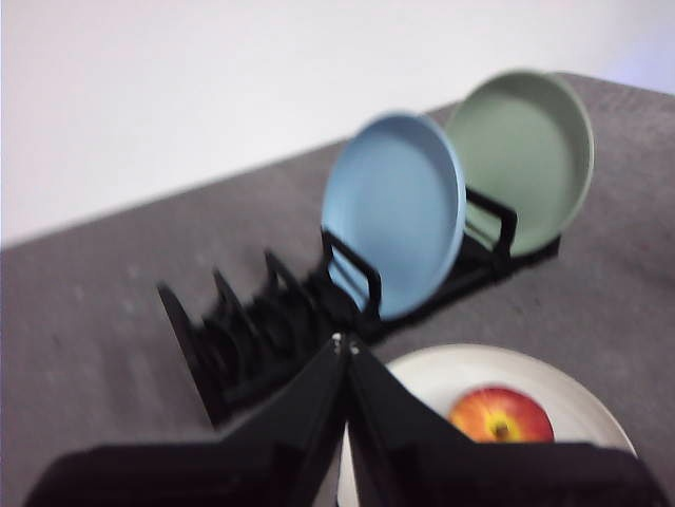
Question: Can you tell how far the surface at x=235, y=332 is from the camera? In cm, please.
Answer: about 45.8 cm

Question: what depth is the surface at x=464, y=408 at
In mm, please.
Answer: about 309 mm

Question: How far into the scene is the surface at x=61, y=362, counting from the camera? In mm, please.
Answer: about 481 mm

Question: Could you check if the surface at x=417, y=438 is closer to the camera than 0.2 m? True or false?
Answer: true

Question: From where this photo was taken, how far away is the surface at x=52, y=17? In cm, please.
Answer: about 60.1 cm

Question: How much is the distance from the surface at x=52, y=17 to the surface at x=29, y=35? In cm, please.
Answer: about 3.6 cm

